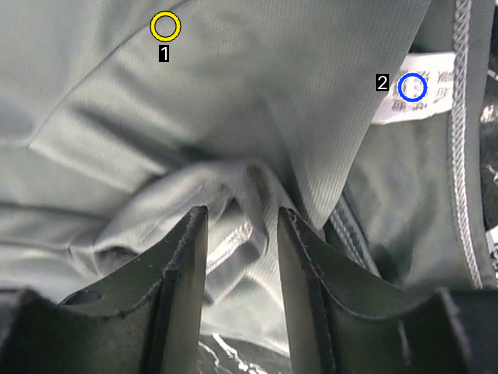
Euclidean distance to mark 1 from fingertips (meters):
0.072
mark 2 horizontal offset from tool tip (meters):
0.057 to the right
